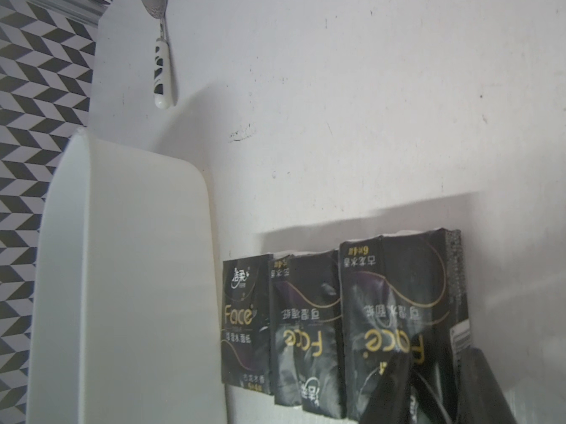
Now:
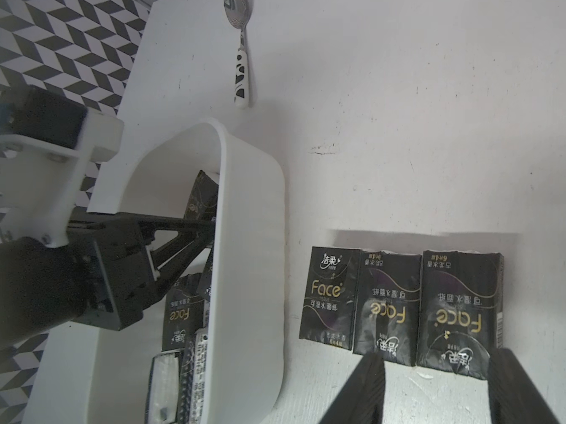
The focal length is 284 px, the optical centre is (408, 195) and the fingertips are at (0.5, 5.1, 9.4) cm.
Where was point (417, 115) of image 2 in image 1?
[330, 56]
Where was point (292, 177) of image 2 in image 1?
[215, 177]
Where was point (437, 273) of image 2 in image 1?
[358, 275]
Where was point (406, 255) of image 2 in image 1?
[317, 254]
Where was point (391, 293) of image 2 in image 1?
[301, 314]
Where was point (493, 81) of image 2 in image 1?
out of view
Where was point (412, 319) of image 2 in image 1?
[333, 348]
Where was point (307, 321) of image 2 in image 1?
[225, 360]
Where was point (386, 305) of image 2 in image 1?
[300, 332]
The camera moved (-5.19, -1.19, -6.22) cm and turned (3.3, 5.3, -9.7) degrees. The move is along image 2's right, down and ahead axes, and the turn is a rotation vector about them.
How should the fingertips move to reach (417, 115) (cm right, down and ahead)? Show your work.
Match in image 1: (330, 56)
Lens distortion: small
Without the rotation = (330, 56) rotated by (-3.3, -5.3, 9.7) degrees = (327, 59)
Disparity in x = 327 - 417 = -90 px
Pixels from centre = 327 - 408 = -81 px
Depth = (focal length × move right - pixels from centre × move ahead) / disparity = (284 × (-5.19) - (-81) × (-6.22)) / (-90) = (-1473.96 - 503.82) / (-90) = -1977.78 / (-90) = 22.0 cm
Right of the camera ≈ 0.6 cm
Down from the camera ≈ -5.8 cm
Offset = (right, down, depth) - fingertips = (0.6, -5.8, 22.0) - (0.5, 5.1, 9.4) = (0.1, -10.9, 12.6) cm
If I closed now, would that point be between the fingertips? no
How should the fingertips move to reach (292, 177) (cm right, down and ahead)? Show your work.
Match in image 1: (215, 177)
Lens distortion: small
Without the rotation = (215, 177) rotated by (-3.3, -5.3, 9.7) degrees = (180, 156)
Disparity in x = 180 - 292 = -112 px
Pixels from centre = 180 - 408 = -228 px
Depth = (focal length × move right - pixels from centre × move ahead) / disparity = (284 × (-5.19) - (-228) × (-6.22)) / (-112) = (-1473.96 - 1418.16) / (-112) = -2892.12 / (-112) = 25.8 cm
Right of the camera = (x - centre x) × depth / focal length = (292 - 408) × 25.8 / 284 = -10.5 cm
Down from the camera = (y - centre y) × depth / focal length = (177 - 195) × 25.8 / 284 = -1.6 cm
Offset = (right, down, depth) - fingertips = (-10.5, -1.6, 25.8) - (0.5, 5.1, 9.4) = (-11.0, -6.7, 16.4) cm
If I closed now, would that point be between the fingertips? no
